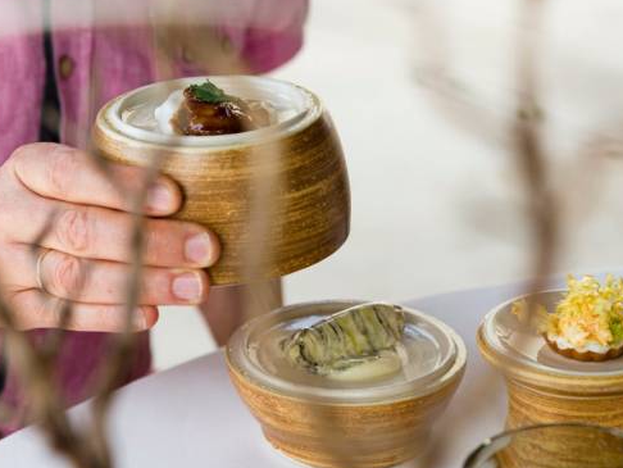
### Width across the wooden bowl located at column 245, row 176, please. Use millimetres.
around 129mm

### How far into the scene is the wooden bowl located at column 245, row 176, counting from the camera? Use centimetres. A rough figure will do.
around 85cm

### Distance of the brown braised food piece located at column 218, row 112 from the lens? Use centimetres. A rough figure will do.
around 85cm

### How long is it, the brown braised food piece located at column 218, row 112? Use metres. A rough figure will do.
around 0.04m

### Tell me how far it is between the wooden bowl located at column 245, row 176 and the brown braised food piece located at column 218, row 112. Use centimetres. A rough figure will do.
around 3cm

